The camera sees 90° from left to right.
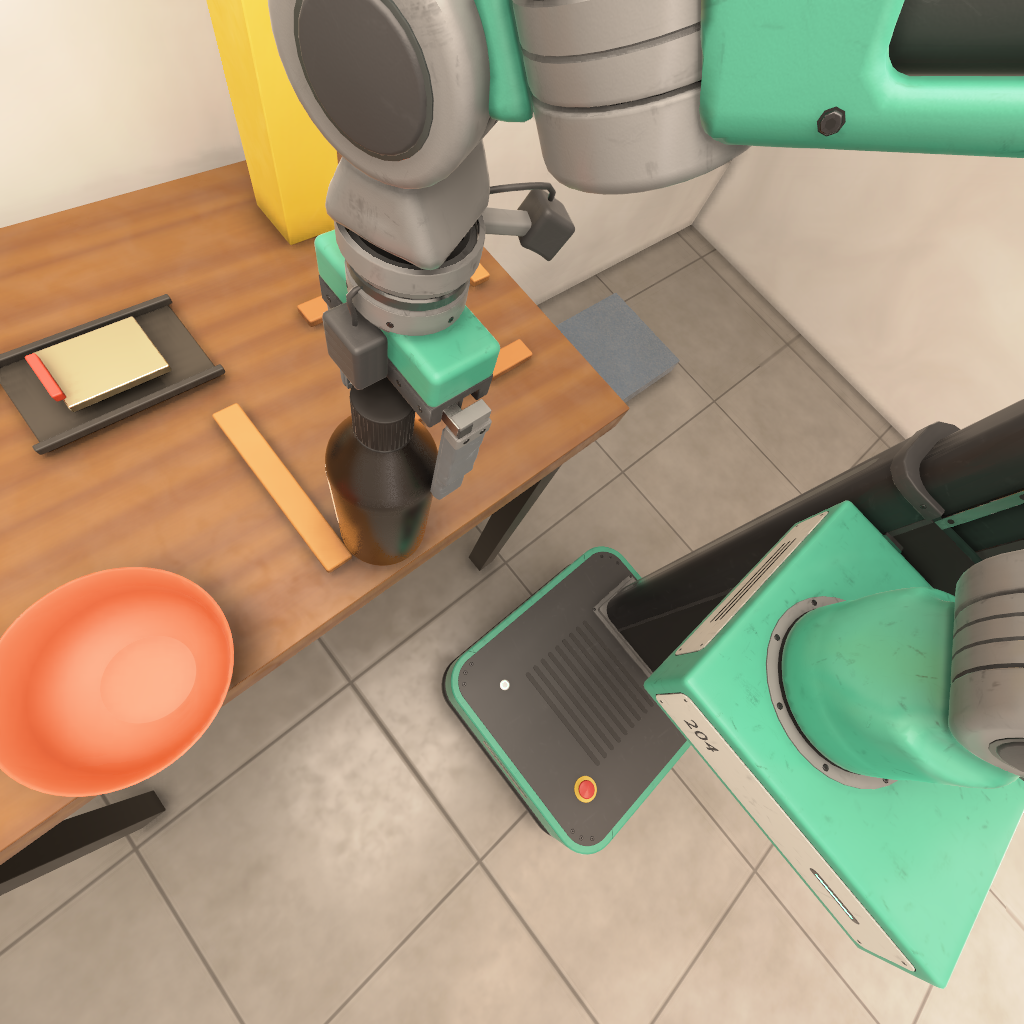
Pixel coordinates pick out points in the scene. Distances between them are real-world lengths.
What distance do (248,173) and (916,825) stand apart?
104.4 cm

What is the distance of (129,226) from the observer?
62.8cm

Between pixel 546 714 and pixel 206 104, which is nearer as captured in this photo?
pixel 206 104

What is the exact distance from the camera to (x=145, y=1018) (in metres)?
0.949

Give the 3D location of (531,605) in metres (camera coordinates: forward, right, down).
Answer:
(1.140, 0.044, 0.209)

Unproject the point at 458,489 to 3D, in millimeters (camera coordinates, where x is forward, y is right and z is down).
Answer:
(603, -63, -27)

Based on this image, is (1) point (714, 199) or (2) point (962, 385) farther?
(1) point (714, 199)

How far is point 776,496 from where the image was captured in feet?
5.703

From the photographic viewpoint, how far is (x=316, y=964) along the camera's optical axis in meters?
1.031

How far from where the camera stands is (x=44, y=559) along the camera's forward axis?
18.89 inches

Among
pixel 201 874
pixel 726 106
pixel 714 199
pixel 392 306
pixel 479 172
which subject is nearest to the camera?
pixel 726 106

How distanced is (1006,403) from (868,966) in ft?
5.637

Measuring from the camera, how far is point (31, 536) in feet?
1.589

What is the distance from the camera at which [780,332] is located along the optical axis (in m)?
2.045

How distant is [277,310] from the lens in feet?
2.078

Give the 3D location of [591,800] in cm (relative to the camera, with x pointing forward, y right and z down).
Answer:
(102.1, 15.9, 57.7)

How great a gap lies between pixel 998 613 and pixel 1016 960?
6.131ft

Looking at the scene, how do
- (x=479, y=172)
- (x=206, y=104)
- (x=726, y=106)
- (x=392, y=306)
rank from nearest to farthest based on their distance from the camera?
(x=726, y=106)
(x=479, y=172)
(x=392, y=306)
(x=206, y=104)

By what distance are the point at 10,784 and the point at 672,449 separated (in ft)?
5.441

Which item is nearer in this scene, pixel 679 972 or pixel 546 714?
pixel 546 714

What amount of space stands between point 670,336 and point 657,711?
1365 millimetres

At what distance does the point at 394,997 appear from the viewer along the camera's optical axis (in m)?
1.041

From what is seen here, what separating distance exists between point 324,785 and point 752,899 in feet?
3.539
